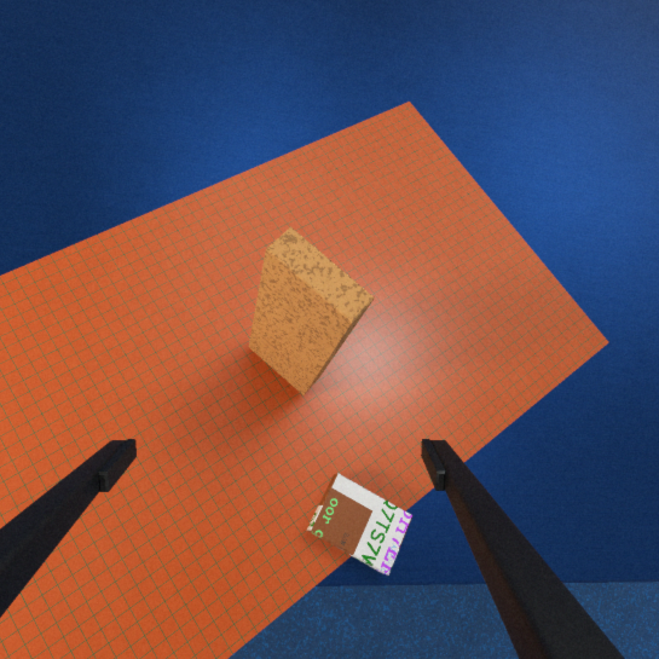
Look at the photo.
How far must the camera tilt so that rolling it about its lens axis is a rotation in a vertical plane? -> approximately 66°
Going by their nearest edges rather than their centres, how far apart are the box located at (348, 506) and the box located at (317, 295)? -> approximately 6.4 cm
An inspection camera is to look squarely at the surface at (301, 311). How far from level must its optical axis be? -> approximately 0°
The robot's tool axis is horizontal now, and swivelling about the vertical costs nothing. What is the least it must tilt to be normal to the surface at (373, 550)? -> approximately 90°
